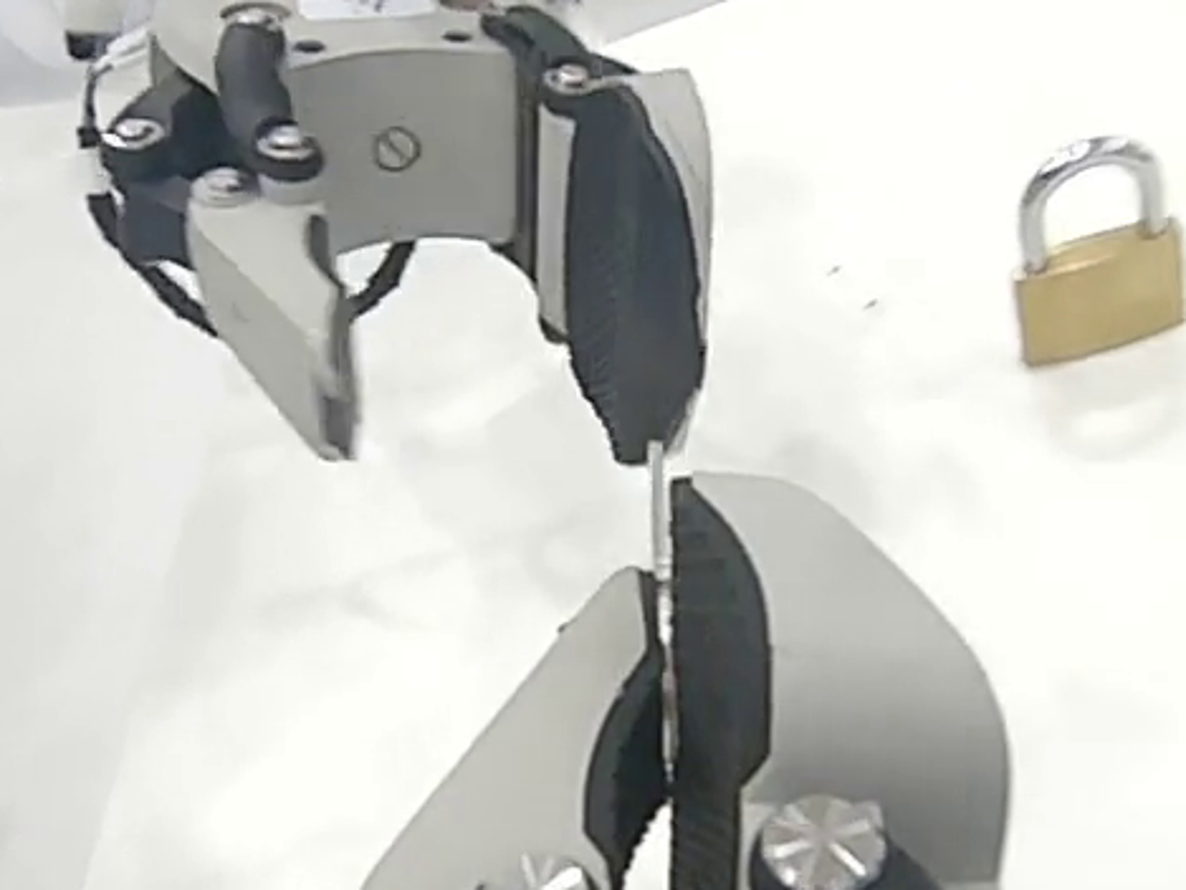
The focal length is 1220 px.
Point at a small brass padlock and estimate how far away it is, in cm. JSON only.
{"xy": [1101, 292], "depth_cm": 32.4}
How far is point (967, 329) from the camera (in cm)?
36.0
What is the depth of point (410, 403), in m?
0.439
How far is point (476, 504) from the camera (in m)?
0.389
